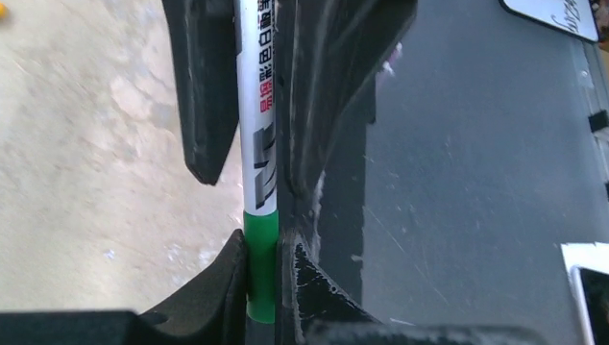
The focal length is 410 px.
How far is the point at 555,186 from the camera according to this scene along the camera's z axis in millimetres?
546

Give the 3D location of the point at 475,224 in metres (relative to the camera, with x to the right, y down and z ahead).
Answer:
(0.186, 0.057, 0.456)

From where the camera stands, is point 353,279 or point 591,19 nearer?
point 353,279

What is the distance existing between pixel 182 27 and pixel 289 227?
0.866ft

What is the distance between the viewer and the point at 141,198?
12.50 inches

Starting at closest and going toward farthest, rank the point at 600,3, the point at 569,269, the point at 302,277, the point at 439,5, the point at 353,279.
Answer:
the point at 302,277
the point at 353,279
the point at 569,269
the point at 439,5
the point at 600,3

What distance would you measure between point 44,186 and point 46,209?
0.057 ft

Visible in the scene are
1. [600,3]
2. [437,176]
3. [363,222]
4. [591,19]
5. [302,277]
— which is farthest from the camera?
[600,3]

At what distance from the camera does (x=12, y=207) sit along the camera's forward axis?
277 millimetres

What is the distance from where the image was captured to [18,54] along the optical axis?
1.031ft

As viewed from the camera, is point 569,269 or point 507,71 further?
point 507,71

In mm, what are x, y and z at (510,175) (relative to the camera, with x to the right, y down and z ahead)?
(254, 4, 513)

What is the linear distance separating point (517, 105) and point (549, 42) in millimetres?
194

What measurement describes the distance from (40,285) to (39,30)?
0.206 m

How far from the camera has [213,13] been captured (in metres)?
0.120

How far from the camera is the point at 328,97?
0.105m

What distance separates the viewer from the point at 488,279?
437mm

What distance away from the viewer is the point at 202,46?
0.377 feet

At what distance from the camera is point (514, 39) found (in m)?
0.633

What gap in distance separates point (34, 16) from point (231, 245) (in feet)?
1.063

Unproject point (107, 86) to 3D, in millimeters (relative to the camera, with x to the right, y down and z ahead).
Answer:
(-165, -72, 337)

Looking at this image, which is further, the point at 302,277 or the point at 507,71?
the point at 507,71

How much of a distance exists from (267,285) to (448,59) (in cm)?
49.0
